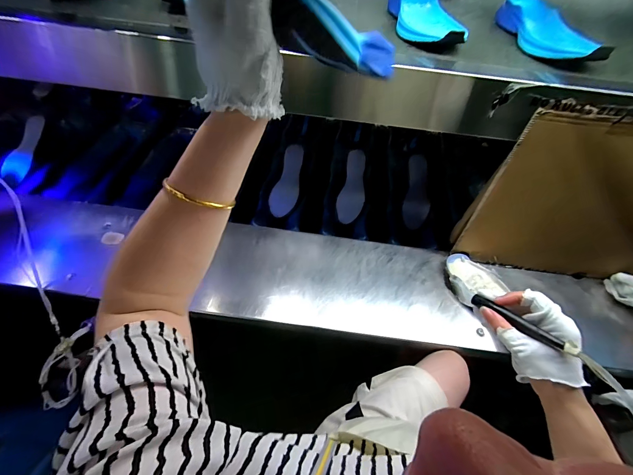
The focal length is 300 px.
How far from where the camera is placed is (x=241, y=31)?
0.604 feet

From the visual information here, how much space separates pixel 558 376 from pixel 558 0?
3.879ft

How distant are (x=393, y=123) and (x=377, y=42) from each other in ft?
2.02

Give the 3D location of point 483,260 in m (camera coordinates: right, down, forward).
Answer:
(0.414, 0.056, 0.721)

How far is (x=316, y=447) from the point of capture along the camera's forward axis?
255 millimetres

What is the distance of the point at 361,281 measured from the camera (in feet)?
2.25

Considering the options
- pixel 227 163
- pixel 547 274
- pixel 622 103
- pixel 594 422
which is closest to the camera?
pixel 227 163

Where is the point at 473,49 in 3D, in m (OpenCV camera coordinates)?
(0.283, -0.339, 0.517)

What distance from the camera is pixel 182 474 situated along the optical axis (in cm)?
15.9

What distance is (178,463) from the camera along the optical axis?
0.534ft

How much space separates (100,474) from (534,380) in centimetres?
37.9

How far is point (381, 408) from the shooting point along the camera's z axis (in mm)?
523

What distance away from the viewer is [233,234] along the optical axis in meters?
0.75

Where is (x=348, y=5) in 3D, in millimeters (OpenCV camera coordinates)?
(67, -481, 603)

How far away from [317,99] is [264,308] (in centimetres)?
70.7

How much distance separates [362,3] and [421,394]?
2.596 feet

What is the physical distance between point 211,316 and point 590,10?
132.0cm

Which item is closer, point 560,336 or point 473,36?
point 560,336

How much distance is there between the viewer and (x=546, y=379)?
30.3cm

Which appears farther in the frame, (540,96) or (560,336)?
(540,96)

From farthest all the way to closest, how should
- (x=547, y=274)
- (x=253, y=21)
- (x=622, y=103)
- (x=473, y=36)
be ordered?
(x=547, y=274)
(x=473, y=36)
(x=622, y=103)
(x=253, y=21)

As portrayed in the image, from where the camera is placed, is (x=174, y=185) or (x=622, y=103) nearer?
(x=174, y=185)

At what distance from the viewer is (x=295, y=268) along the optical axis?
706mm
